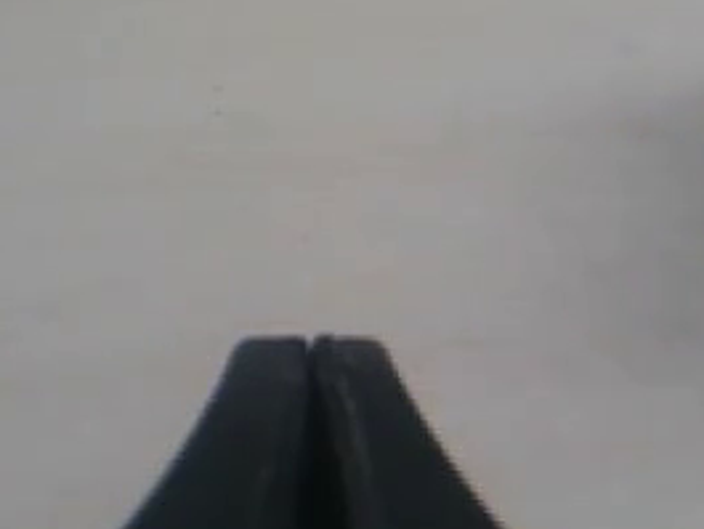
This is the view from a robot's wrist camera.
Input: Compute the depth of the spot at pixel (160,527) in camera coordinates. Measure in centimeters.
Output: 8.5 cm.
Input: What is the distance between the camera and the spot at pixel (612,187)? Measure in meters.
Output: 0.449 m.
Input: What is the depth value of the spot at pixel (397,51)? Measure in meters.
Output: 0.508 m.
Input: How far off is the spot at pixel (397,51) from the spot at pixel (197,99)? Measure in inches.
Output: 3.3 in.
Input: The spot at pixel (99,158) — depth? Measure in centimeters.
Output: 44.3 cm.
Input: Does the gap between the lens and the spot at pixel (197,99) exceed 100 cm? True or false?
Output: False.
